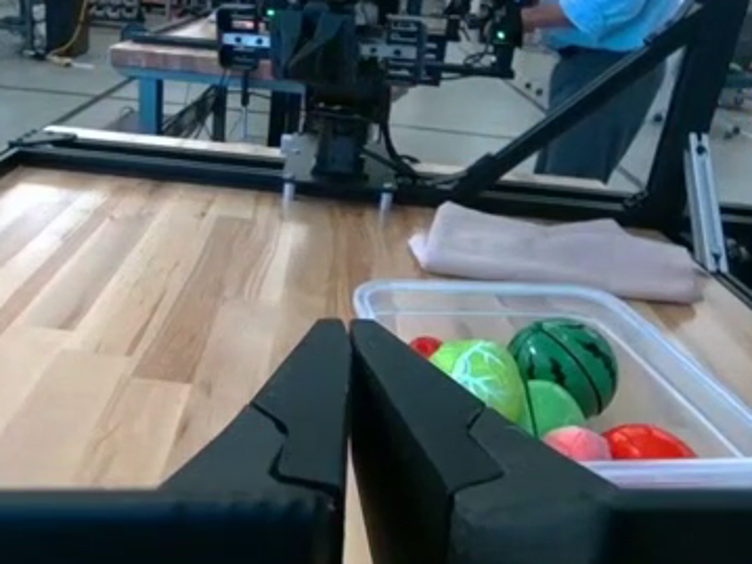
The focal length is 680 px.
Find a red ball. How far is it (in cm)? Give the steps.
Position in the image: (637, 441)
Edge pixels: (608, 441), (681, 441)
Size in the image = 681 - 608 = 73 px
Actual size ~ 3.4 cm
Distance from the camera = focal length * actual size / size in the image = 680 * 3.4 / 73 = 31.7 cm
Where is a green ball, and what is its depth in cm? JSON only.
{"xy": [558, 346], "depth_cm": 37.6}
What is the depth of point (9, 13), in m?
5.12
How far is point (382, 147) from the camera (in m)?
0.79
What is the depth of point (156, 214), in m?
0.66
